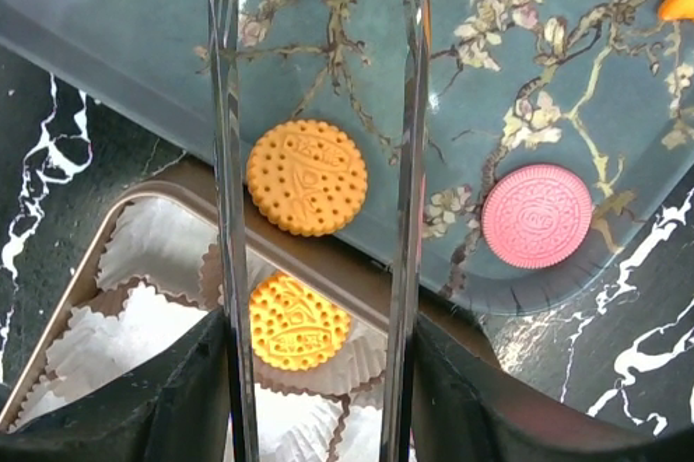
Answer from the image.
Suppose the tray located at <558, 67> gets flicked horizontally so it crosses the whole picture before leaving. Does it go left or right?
Left.
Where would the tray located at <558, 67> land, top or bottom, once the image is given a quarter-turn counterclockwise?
Top.
